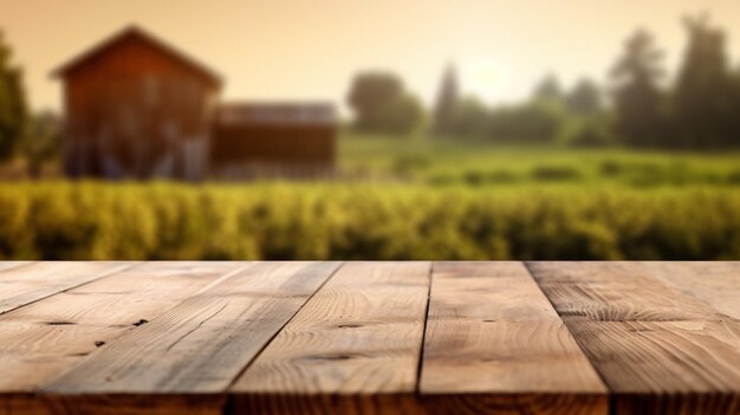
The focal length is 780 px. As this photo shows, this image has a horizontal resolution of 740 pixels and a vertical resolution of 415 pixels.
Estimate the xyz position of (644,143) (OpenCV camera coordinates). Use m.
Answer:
(13.85, -3.22, 39.44)

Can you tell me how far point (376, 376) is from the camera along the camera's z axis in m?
0.94

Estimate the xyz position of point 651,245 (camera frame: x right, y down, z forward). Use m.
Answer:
(2.84, 0.38, 7.89)

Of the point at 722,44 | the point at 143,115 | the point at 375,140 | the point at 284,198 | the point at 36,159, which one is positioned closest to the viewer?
the point at 284,198

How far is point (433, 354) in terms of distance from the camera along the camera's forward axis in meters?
1.05

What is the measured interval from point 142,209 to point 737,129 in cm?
3369

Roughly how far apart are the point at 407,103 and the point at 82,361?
64409 mm

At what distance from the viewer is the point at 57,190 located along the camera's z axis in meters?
10.4

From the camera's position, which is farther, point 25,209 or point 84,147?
point 84,147

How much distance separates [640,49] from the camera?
4525 centimetres

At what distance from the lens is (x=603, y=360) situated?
1.03 meters

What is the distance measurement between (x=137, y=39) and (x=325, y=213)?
59.6 ft

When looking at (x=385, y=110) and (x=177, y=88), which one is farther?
(x=385, y=110)

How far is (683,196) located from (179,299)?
29.2 ft

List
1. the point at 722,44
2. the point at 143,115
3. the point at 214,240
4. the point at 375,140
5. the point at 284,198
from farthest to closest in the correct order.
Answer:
the point at 375,140
the point at 722,44
the point at 143,115
the point at 284,198
the point at 214,240

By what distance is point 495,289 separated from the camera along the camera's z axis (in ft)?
5.41

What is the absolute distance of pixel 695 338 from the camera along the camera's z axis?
1.16 meters

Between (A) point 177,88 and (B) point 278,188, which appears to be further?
(A) point 177,88

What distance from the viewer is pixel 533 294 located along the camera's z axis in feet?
5.16

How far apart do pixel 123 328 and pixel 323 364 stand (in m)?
0.43

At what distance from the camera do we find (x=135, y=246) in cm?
775

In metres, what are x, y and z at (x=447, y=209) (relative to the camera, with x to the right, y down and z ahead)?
(0.85, 0.03, 8.59)

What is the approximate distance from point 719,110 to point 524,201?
31501 mm
